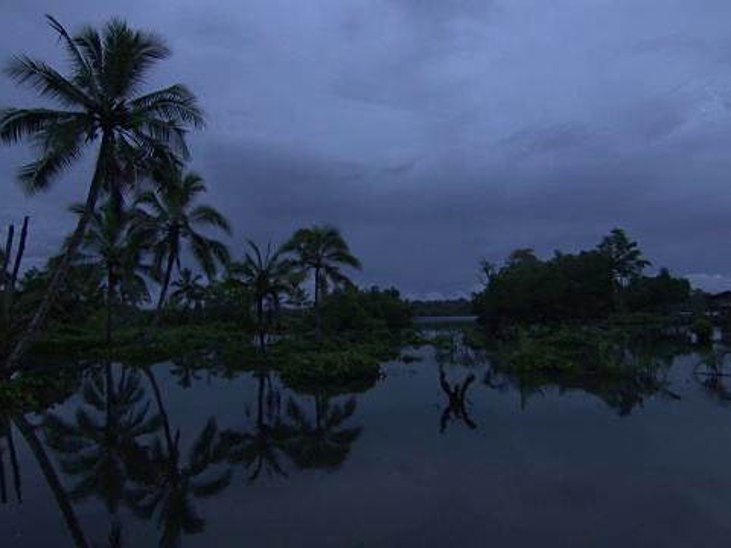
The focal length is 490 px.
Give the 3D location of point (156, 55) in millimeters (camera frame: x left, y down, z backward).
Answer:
(5981, -6263, -14234)

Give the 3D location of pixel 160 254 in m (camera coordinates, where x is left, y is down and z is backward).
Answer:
(9.59, -0.88, -23.32)

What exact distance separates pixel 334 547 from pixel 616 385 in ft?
37.3

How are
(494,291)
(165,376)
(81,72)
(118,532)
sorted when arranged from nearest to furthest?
(118,532)
(81,72)
(165,376)
(494,291)

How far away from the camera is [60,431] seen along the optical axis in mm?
9856

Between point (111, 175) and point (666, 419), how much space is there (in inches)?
624

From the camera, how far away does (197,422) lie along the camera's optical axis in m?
10.3

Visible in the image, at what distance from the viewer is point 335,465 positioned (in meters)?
7.67

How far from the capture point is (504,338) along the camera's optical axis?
97.8ft

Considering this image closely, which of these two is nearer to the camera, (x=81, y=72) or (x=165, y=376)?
(x=81, y=72)

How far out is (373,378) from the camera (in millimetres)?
15986

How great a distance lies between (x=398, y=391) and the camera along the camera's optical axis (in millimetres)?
13726

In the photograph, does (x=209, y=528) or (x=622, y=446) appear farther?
(x=622, y=446)

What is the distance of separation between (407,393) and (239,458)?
636 centimetres

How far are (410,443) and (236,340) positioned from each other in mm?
22189

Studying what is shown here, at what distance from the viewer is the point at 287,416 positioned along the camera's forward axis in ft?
35.6

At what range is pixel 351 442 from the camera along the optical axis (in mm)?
8872

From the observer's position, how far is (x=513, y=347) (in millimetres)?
23374

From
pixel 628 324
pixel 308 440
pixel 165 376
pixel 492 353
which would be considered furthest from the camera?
pixel 628 324

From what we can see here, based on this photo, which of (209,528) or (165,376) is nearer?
(209,528)

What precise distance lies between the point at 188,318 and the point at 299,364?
32264 mm

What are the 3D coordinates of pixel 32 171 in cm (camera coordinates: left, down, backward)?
(917, -283, -1388)

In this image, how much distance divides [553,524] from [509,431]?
3.87 m
